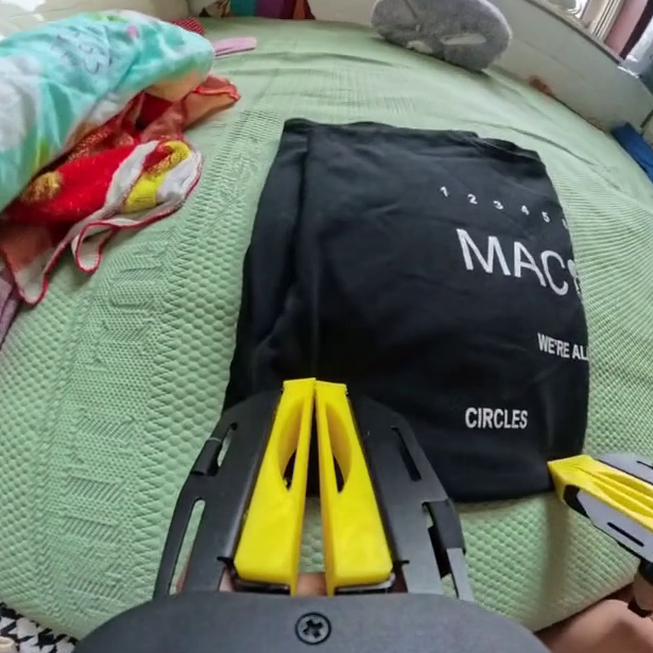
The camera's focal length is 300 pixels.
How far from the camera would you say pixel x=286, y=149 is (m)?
Estimated at 0.295 metres.
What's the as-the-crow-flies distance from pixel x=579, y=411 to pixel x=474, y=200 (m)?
Straight line: 0.218 metres.
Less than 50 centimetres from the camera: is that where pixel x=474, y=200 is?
Yes
